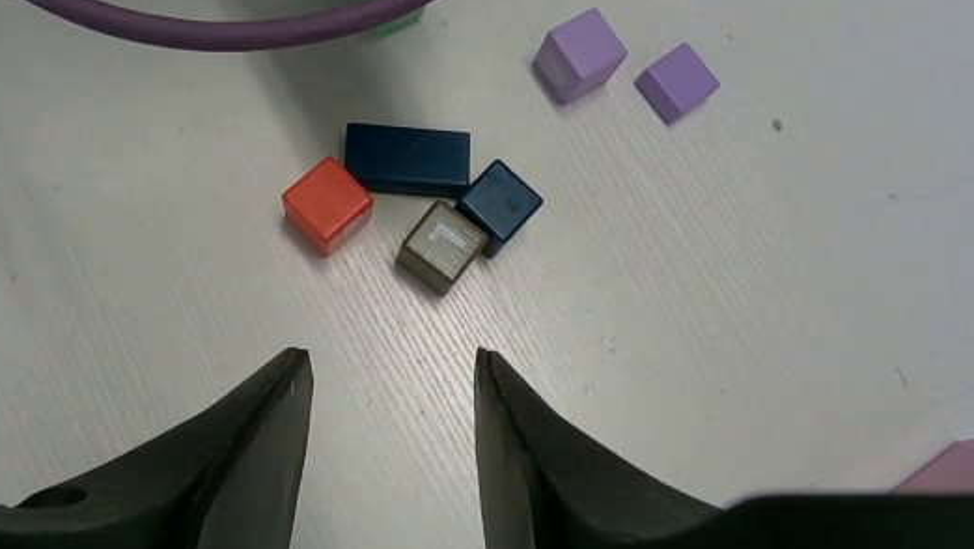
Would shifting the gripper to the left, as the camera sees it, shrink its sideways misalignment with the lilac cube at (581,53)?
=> No.
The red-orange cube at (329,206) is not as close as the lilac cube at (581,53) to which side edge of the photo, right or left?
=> Right.
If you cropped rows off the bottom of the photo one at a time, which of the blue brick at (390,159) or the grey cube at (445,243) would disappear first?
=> The grey cube.
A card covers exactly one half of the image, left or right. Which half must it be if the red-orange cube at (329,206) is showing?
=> Right.
